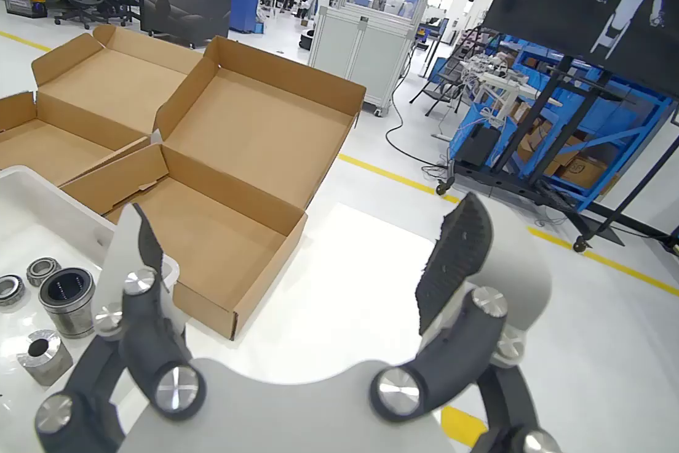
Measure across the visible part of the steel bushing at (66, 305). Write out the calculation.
Real span: about 7.5 cm
Endpoints: (66, 268), (66, 336)
Apparent span = 336 - 268 = 68 px
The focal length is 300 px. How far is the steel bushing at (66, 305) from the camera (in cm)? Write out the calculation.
Depth = focal length * real span / apparent span = 300 * 7.5 / 68 = 33.1 cm
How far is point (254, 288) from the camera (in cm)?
35.0
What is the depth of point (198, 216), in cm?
50.9
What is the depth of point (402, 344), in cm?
39.6
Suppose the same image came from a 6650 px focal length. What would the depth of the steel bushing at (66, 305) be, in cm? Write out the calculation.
Depth = focal length * real span / apparent span = 6650 * 7.5 / 68 = 733.5 cm
